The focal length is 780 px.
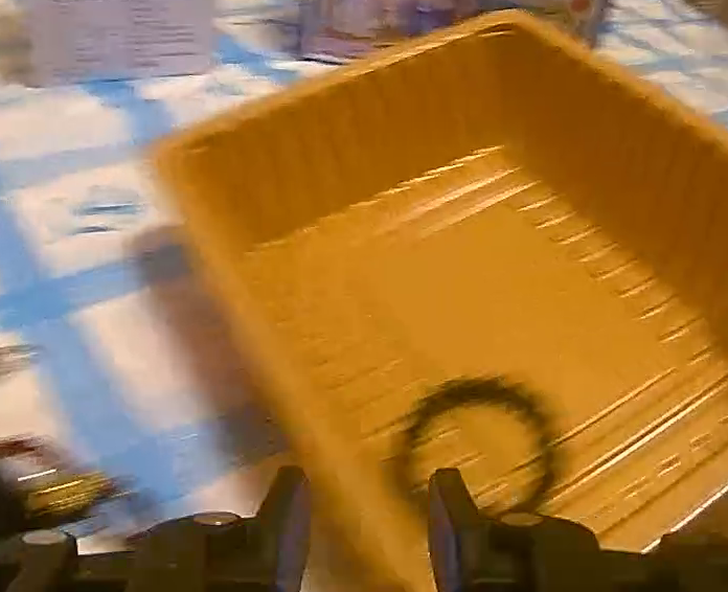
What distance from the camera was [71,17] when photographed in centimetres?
47.8

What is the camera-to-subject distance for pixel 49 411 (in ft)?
0.920

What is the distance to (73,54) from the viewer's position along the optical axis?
19.43 inches

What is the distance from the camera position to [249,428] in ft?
0.953

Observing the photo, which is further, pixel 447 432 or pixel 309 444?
pixel 447 432

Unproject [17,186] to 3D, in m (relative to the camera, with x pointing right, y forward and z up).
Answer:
(-0.191, 0.398, 0.060)

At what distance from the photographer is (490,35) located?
1.298ft

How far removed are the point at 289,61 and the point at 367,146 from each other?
0.711ft

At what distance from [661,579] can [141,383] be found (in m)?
0.248

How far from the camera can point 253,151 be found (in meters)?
0.365

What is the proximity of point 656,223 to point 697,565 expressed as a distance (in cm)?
28.3

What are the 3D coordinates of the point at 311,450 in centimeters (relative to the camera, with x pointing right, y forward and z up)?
(-1.5, 21.6, -4.3)

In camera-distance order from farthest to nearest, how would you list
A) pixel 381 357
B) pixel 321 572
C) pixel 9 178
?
pixel 9 178 → pixel 381 357 → pixel 321 572

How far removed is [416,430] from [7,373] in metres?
0.166

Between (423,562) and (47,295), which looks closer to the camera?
(423,562)

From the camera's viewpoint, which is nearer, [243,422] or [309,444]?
[309,444]

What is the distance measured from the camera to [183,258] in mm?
369

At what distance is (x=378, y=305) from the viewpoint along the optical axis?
352 millimetres

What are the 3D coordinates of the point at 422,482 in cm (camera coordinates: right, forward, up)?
(2.1, 27.7, -6.8)

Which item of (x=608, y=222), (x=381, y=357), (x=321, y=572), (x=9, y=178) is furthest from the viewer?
(x=9, y=178)

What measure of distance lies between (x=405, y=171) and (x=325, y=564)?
9.13 inches

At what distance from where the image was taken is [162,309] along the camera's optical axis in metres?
0.337

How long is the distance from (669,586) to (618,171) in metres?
0.301
